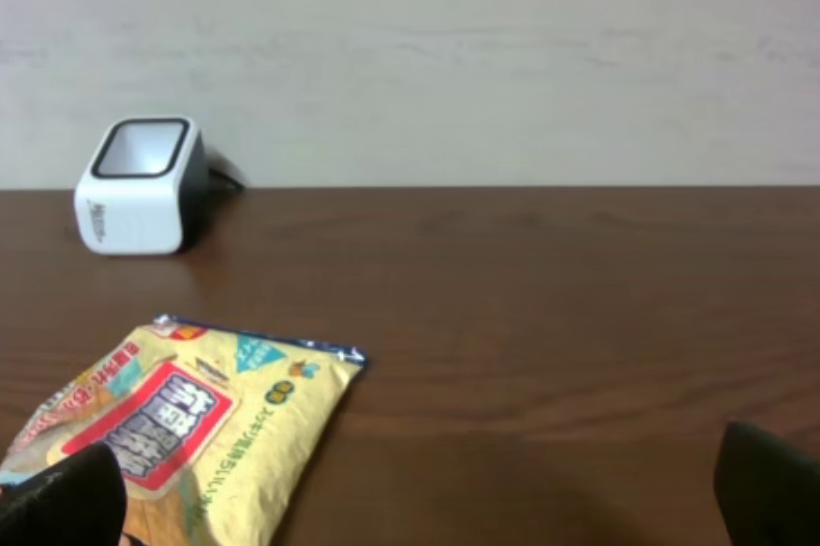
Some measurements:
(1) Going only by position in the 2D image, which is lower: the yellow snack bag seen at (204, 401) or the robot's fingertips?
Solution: the robot's fingertips
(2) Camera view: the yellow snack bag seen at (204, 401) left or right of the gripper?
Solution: left
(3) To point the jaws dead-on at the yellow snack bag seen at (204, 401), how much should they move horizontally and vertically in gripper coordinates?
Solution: left: 101 mm, then down: 108 mm
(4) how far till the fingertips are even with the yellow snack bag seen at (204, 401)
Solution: 166 mm
